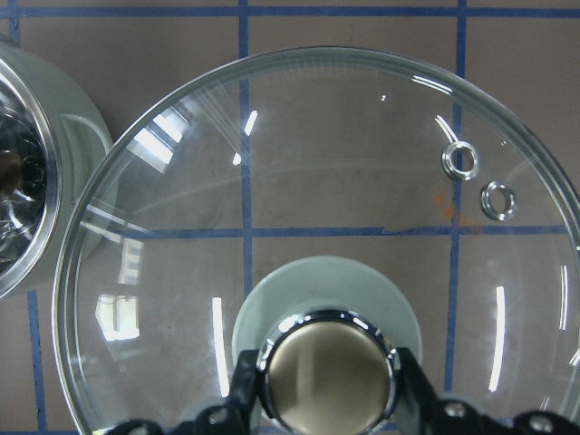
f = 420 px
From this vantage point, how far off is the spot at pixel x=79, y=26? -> Somewhere near 439 millimetres.
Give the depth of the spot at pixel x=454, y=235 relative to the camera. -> About 457 millimetres.
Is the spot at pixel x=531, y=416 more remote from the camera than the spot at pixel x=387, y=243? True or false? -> false
